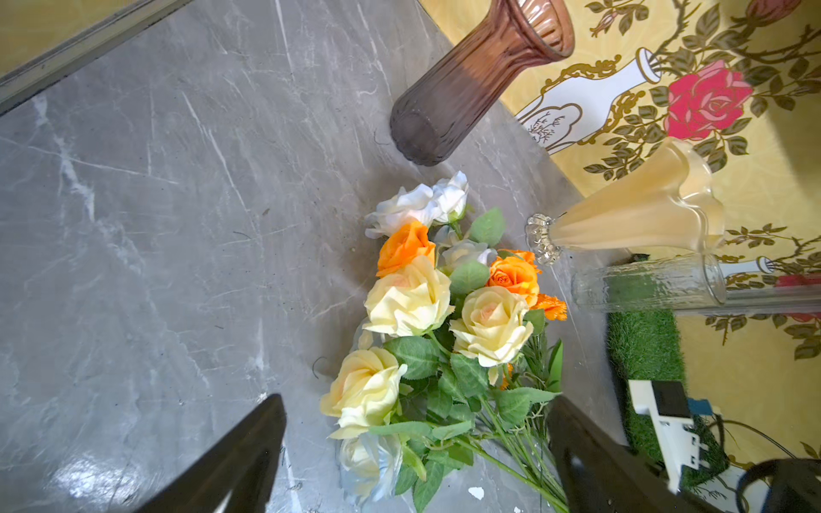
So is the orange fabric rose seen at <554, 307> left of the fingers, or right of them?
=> Right.
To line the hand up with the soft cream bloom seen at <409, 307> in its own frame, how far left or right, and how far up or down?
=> 0.1 inches to the left and 2.7 inches down.
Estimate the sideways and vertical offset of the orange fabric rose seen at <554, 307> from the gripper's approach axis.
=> 7.0 inches to the right and 5.4 inches down.
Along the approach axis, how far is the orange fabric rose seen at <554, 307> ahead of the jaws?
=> Approximately 9.0 inches.
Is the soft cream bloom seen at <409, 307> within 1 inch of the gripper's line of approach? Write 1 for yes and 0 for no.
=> 0
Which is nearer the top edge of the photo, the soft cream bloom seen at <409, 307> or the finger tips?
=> The soft cream bloom seen at <409, 307>.
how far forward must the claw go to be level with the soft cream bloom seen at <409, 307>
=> Approximately 5.6 inches.
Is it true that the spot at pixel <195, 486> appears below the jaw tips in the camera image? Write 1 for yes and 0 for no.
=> 1.
